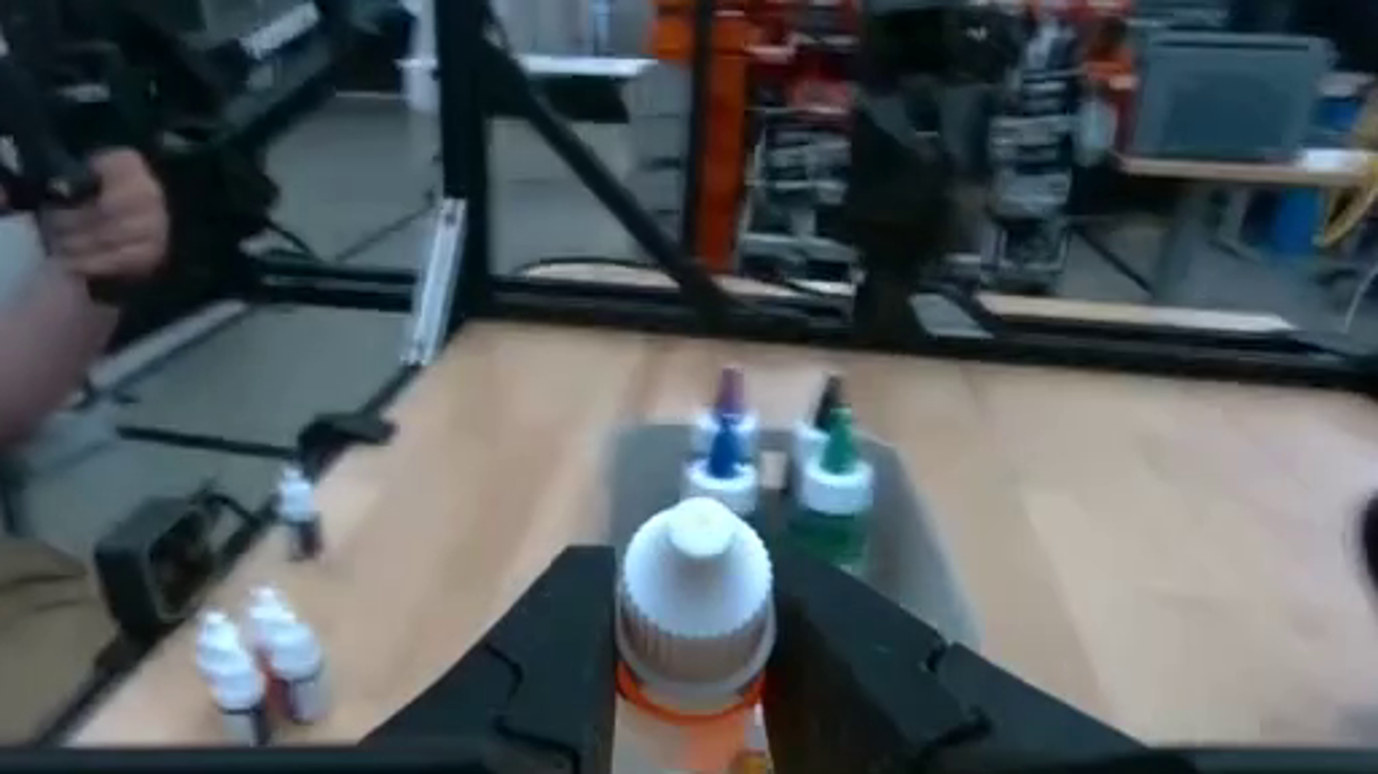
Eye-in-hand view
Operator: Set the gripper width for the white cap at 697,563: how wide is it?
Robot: 1.5 cm
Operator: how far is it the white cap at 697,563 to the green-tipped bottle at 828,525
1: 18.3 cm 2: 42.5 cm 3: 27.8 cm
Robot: 3
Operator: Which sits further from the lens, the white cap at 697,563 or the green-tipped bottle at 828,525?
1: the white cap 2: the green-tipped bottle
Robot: 2
